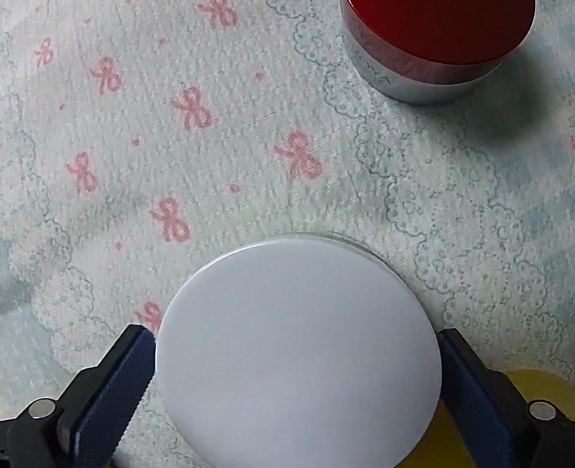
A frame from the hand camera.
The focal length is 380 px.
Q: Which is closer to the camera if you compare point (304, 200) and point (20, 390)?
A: Closer: point (304, 200)
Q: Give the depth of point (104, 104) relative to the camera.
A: The camera is 125 mm from point (104, 104).
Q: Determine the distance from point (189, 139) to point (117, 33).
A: I get 57 mm.
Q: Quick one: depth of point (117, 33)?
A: Somewhere near 124 mm.
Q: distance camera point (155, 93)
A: About 123 mm from the camera.
